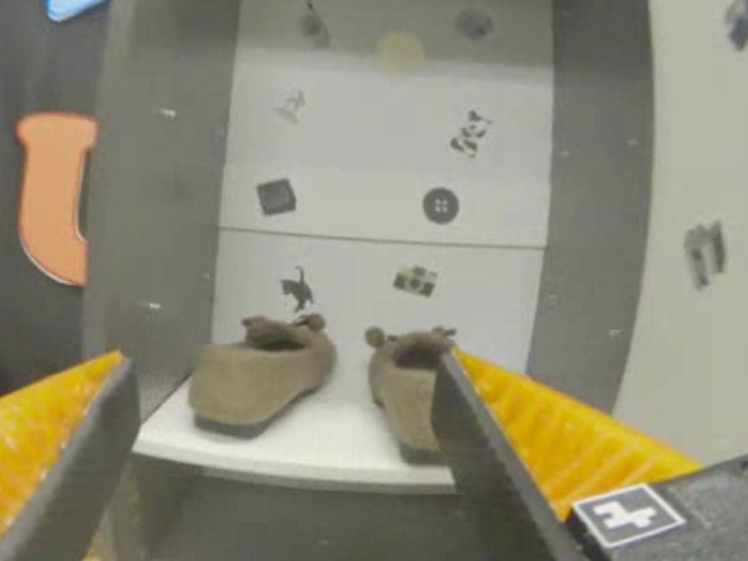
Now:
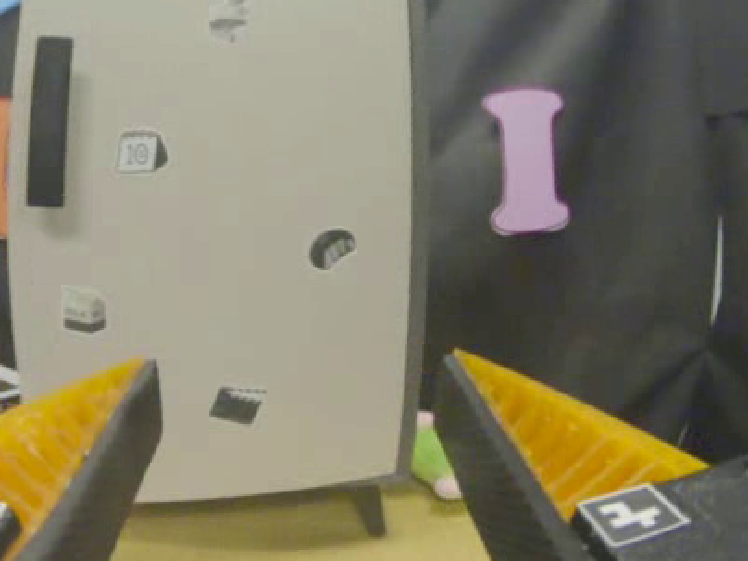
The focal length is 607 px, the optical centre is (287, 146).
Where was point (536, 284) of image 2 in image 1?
hidden
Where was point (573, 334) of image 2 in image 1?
hidden
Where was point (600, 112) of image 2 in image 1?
out of view
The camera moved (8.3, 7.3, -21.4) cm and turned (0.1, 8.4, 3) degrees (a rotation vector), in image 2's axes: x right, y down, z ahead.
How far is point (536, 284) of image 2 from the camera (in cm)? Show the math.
In image 1: hidden, so can't triangulate
Estimated depth ≈ 109.1 cm
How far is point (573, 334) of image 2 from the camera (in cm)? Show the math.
In image 1: hidden, so can't triangulate
Estimated depth ≈ 107.6 cm
